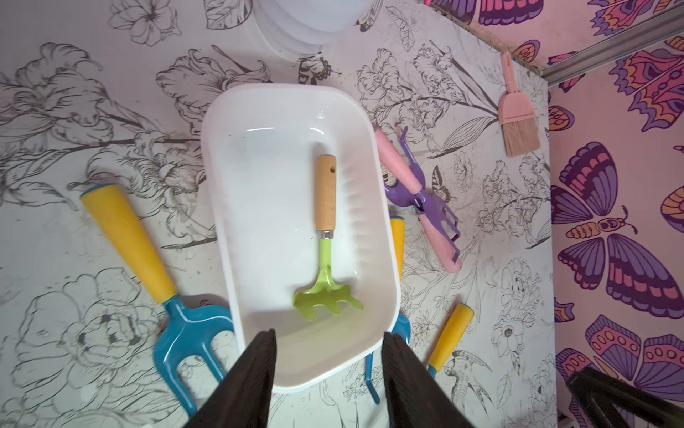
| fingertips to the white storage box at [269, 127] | 7 cm left, then 5 cm up, then 21 cm forward |
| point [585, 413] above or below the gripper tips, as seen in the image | below |
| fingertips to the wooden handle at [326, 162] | 0 cm left, then 1 cm up, then 20 cm forward |
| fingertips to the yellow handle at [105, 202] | 18 cm left, then 1 cm up, then 11 cm forward |
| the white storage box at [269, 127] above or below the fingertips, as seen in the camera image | above |
